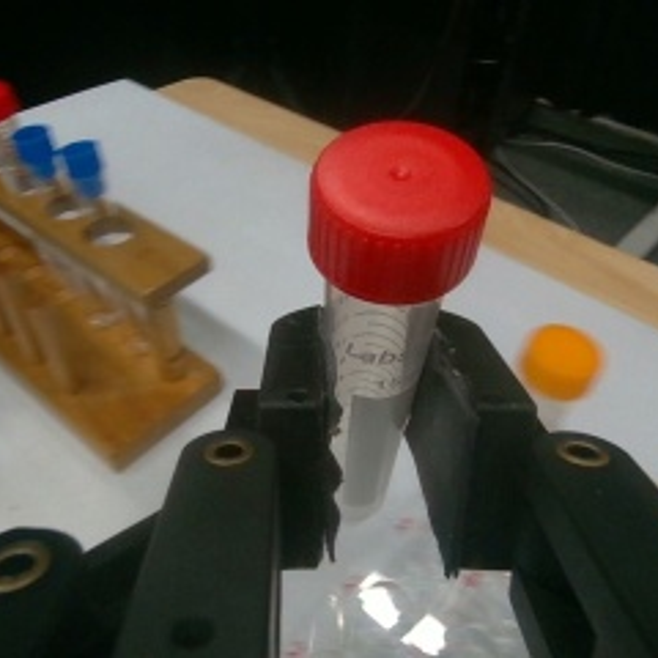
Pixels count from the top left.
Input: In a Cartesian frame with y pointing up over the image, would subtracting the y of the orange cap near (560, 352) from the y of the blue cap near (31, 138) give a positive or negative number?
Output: Positive.
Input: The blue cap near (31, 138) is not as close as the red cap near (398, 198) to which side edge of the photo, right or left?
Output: Right.
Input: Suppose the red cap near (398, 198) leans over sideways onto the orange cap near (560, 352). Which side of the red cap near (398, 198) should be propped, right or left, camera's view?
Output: Right.
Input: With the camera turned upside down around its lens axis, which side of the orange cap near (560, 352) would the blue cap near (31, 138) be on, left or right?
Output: Right.
